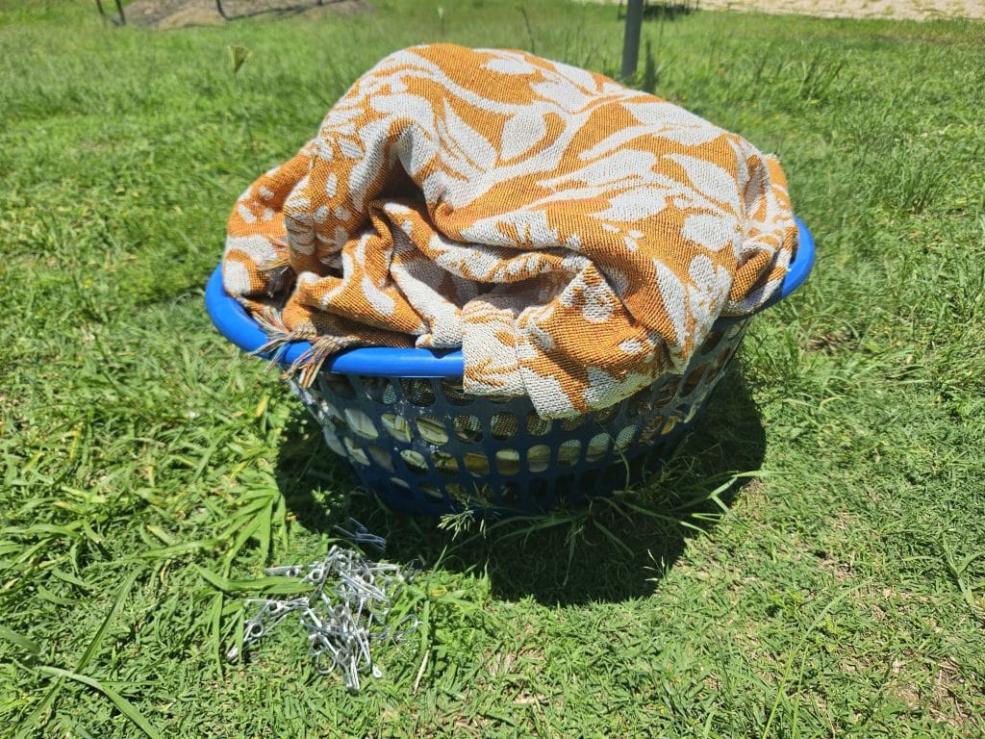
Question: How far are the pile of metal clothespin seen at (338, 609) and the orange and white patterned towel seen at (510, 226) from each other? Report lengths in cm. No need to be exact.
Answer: Approx. 38 cm

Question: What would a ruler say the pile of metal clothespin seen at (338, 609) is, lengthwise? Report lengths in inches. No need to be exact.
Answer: Approx. 7 in

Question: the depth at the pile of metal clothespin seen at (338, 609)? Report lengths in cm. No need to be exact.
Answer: Approx. 87 cm

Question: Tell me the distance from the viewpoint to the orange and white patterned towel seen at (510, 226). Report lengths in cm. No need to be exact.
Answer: Approx. 77 cm

